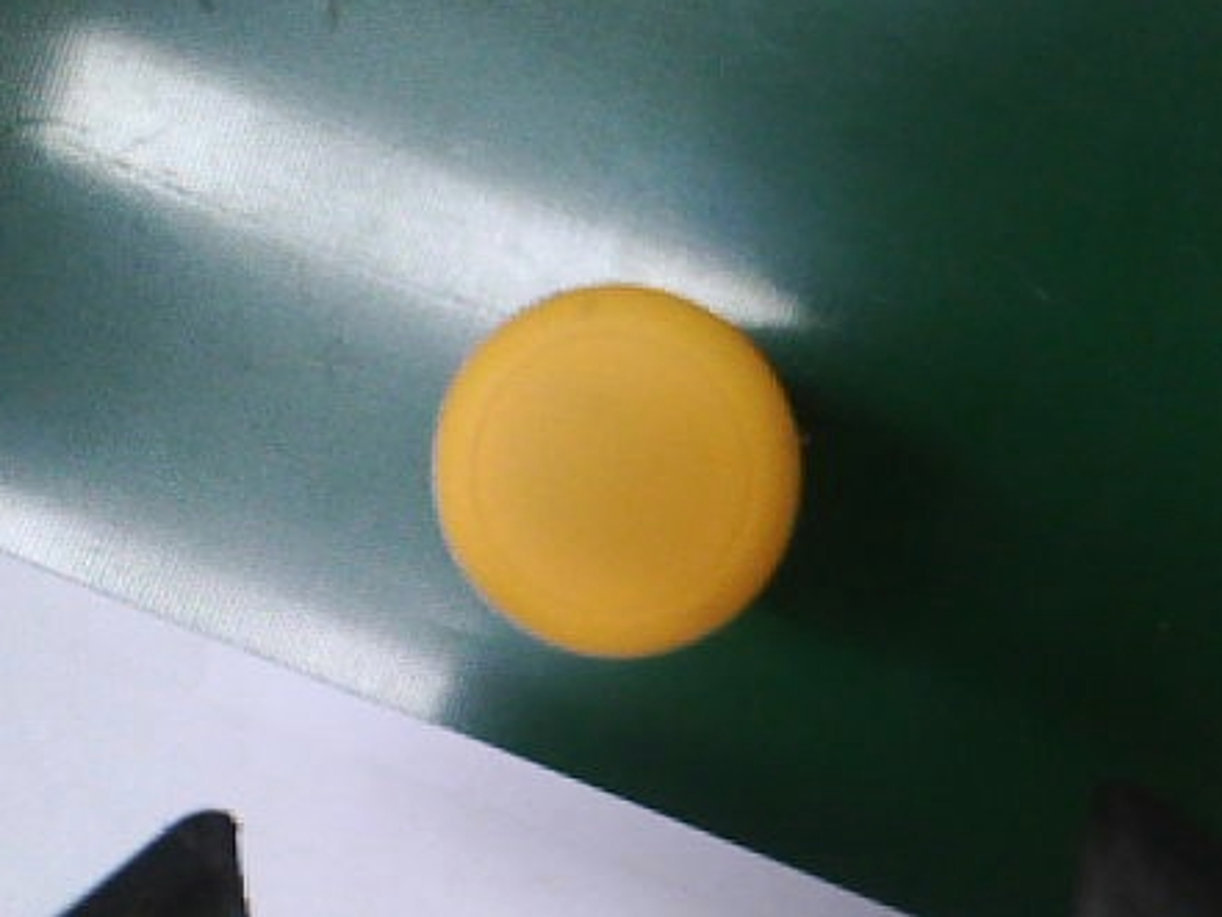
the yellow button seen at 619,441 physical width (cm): 3.8
